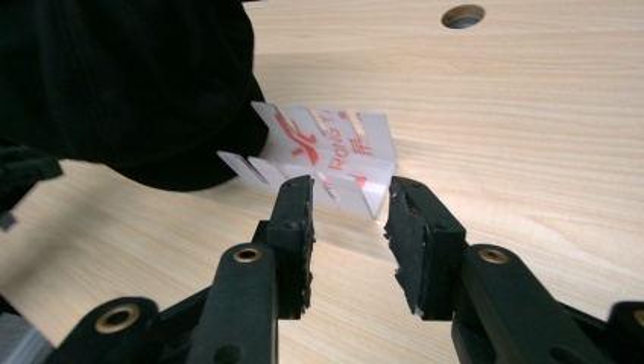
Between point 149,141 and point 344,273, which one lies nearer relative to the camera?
point 149,141

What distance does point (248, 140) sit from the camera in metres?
0.35

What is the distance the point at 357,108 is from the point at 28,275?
462mm

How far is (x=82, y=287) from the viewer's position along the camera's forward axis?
371mm

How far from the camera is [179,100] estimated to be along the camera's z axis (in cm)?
24.4

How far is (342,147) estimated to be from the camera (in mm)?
334

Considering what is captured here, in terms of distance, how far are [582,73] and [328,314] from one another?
12.52 inches

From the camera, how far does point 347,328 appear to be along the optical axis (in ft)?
0.83

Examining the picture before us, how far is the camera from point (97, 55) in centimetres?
20.3

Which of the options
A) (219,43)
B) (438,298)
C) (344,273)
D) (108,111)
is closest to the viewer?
(438,298)

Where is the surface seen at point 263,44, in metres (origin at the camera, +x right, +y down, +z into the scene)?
(-0.093, -0.221, 0.530)

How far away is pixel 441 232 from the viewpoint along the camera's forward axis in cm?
7.4

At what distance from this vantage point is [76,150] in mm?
227

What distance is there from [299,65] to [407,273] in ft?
1.38

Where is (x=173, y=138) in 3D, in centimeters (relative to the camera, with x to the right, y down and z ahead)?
(-11.1, -3.2, 24.9)

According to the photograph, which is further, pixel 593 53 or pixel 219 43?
pixel 593 53

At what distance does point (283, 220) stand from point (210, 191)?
0.33m
